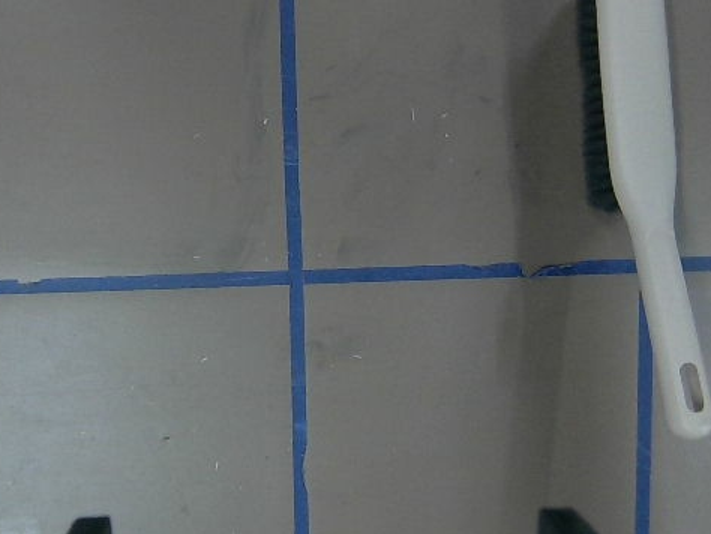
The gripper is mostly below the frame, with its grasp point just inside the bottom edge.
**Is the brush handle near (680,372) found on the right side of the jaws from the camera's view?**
yes

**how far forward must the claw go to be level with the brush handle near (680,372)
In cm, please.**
Ignoring sideways offset, the brush handle near (680,372) is ahead of the fingertips along the approach axis by 23.9 centimetres.

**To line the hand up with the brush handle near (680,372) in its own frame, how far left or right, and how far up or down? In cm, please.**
The in-plane displacement from the gripper axis to the brush handle near (680,372) amounts to 22.2 centimetres right and 2.1 centimetres down.

